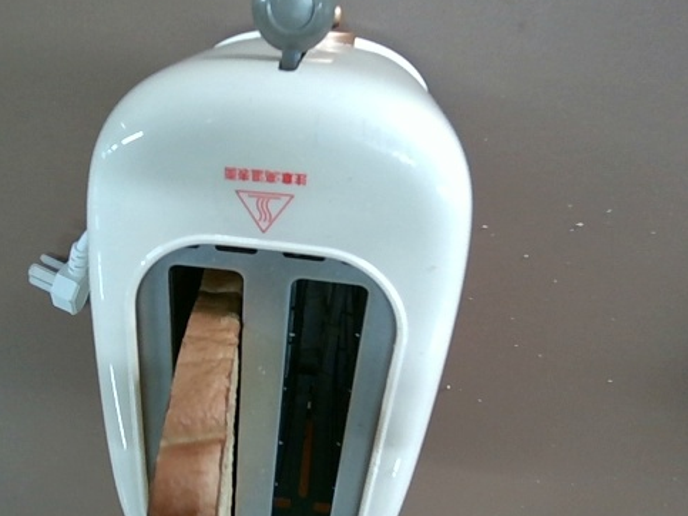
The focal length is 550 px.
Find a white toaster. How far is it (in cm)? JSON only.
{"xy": [279, 195], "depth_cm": 16.3}
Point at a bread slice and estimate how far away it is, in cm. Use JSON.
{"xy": [198, 466], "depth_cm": 15.0}
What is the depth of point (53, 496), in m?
0.492
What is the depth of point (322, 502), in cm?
23.9
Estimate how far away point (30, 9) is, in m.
0.294
